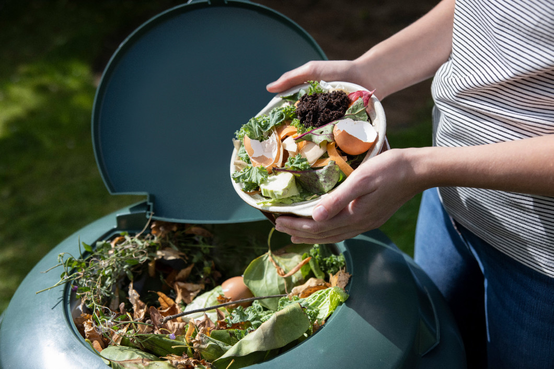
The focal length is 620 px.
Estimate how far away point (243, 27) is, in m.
0.842
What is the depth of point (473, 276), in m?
0.826
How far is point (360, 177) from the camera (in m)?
0.595
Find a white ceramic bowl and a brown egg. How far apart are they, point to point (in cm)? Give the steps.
White ceramic bowl: pixel (312, 203), depth ≈ 61.6 cm
Brown egg: pixel (354, 136), depth ≈ 62.6 cm
Offset in the image plane ≈ 8.0 cm
Depth offset = 62.6 - 61.6 = 1.0 cm
Straight-line distance = sqrt(offset in the image plane^2 + depth offset^2) = sqrt(8.0^2 + 1.0^2) = 8.1 cm
